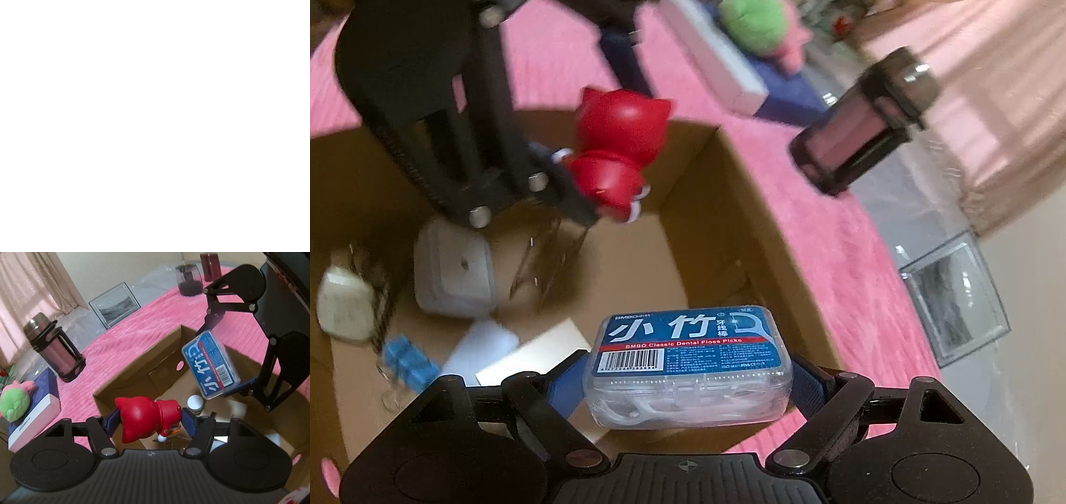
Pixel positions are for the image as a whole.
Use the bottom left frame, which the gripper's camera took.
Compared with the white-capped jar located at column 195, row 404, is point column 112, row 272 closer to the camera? No
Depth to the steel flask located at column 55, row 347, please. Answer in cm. Close to 42 cm.
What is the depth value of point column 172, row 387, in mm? Roughly 337 mm.
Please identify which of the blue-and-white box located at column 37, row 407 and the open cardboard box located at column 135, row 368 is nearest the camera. Pretty sure it's the open cardboard box.
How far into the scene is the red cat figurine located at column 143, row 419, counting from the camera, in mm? It's 130 mm away.
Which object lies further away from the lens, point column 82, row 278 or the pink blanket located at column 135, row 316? The more distant is point column 82, row 278.
